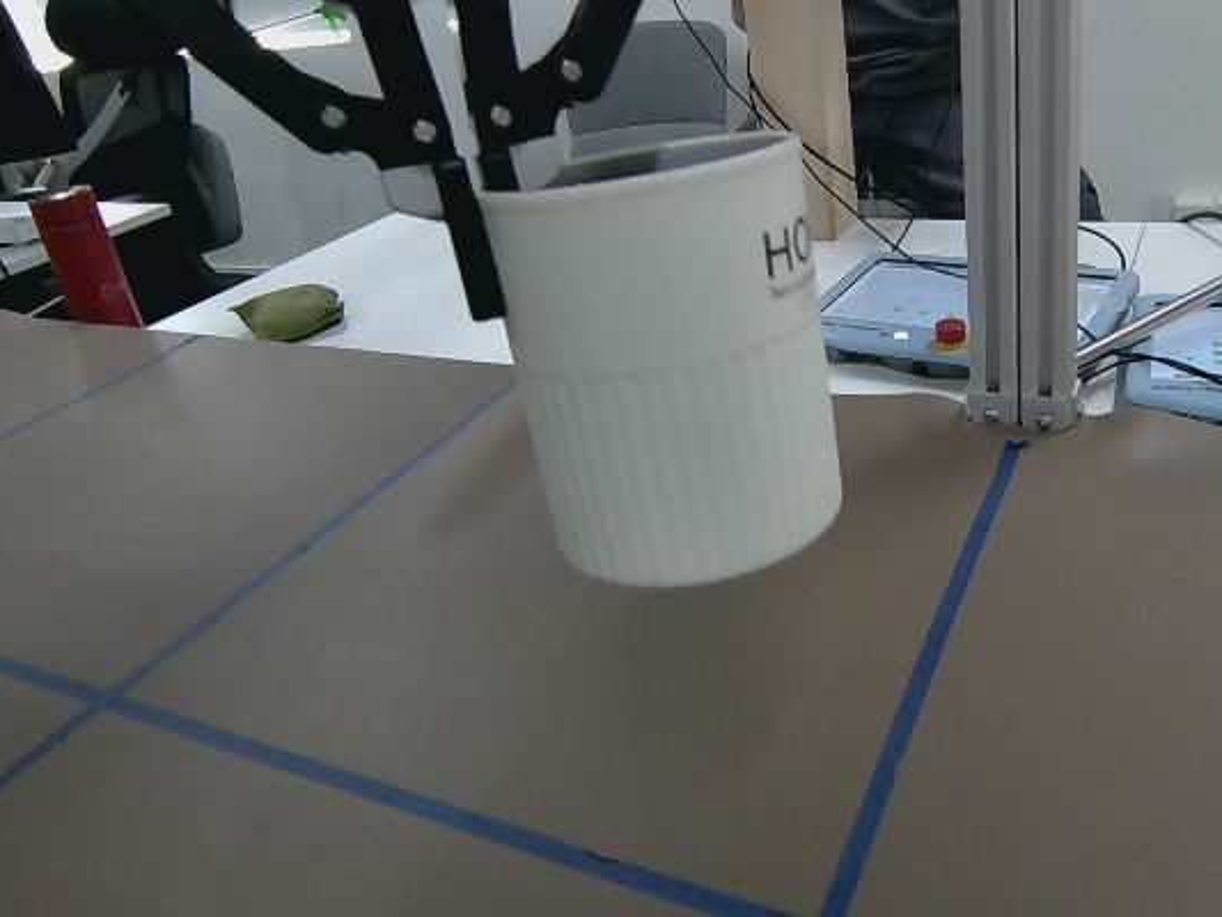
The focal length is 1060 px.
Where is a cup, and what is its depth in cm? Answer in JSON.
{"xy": [654, 269], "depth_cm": 23.6}
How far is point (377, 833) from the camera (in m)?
0.45
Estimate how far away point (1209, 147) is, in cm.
235.1
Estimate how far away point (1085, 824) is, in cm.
40.8
